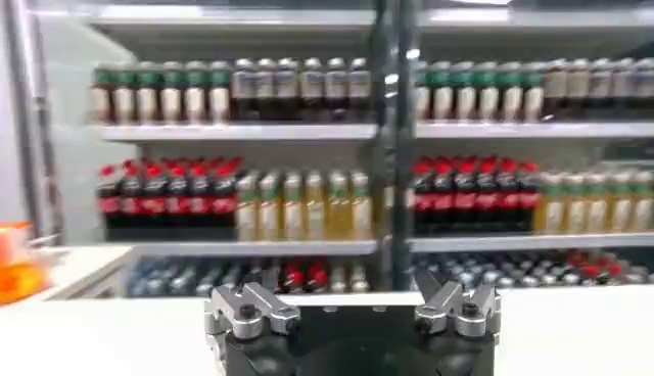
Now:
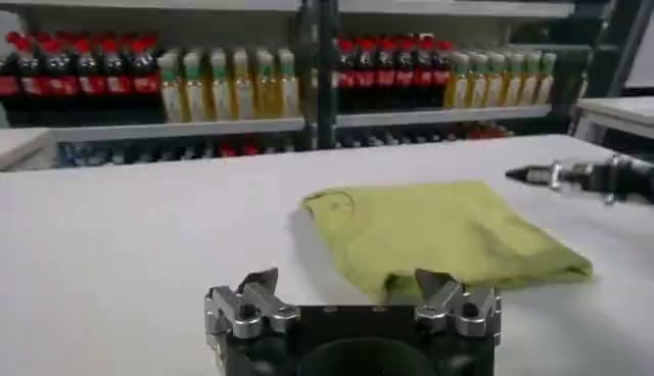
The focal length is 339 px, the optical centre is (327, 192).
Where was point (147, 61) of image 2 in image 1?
[229, 183]
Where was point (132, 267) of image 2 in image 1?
out of view
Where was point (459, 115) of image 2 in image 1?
[554, 242]
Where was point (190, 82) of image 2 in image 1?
[265, 202]
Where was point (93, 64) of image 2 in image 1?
[183, 186]
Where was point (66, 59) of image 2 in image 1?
[162, 182]
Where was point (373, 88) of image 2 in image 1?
[450, 211]
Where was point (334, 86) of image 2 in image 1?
[409, 208]
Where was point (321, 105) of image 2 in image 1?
[395, 228]
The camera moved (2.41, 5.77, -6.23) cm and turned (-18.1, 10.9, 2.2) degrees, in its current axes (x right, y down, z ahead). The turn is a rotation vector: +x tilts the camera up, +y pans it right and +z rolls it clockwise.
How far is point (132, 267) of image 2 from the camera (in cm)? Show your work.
In image 1: out of view, so can't triangulate
Estimated depth ≈ 33.6 cm
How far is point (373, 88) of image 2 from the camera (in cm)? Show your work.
In image 1: (450, 211)
Lens distortion: small
With the camera's turn undone = (450, 211) rotated by (18.1, -10.9, -2.2) degrees = (382, 100)
Shift in y = 100 − 88 = 12 px
Pixels from centre = 100 − 192 = -92 px
Depth = (focal length × move down − pixels from centre × move ahead) / shift = (339 × 5.77 − (-92) × (-6.23)) / 12 = (1956.03 − 573.16) / 12 = 1382.87 / 12 = 115.2 cm
